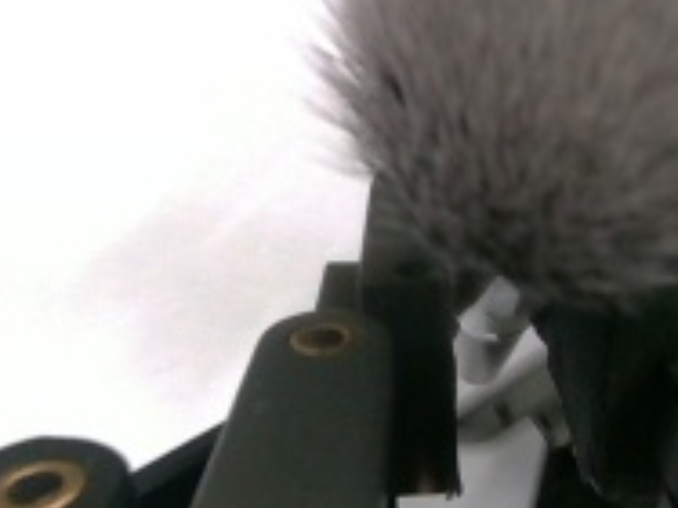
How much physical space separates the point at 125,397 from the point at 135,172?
0.075 metres

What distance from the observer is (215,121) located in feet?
0.926

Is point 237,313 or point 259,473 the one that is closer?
point 259,473

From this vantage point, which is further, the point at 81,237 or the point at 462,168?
the point at 81,237

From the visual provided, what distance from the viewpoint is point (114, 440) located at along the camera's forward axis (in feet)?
0.636

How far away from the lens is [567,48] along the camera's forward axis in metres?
0.075

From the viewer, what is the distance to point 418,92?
0.261 feet

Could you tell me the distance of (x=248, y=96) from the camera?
0.301 m

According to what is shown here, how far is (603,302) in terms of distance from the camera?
0.080 meters

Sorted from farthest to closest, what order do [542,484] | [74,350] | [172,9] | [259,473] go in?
[172,9]
[542,484]
[74,350]
[259,473]

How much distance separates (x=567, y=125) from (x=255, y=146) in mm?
219

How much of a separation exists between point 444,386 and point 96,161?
0.582 feet

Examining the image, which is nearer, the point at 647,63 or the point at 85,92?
the point at 647,63

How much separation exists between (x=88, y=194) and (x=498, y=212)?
0.176m

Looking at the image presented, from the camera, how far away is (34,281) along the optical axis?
0.208m

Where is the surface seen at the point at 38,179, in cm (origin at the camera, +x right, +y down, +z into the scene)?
(-8.0, -2.0, 22.6)

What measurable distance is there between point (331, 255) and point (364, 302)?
0.189m

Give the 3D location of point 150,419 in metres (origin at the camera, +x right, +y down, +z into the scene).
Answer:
(-0.046, 0.041, 0.202)

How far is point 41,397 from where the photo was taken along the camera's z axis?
0.628ft

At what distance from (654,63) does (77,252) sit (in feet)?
0.580

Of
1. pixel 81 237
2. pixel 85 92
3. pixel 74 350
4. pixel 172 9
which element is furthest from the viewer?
pixel 172 9

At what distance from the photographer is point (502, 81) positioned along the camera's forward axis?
7.7 cm

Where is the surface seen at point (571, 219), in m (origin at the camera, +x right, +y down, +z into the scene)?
(0.024, -0.004, 0.077)
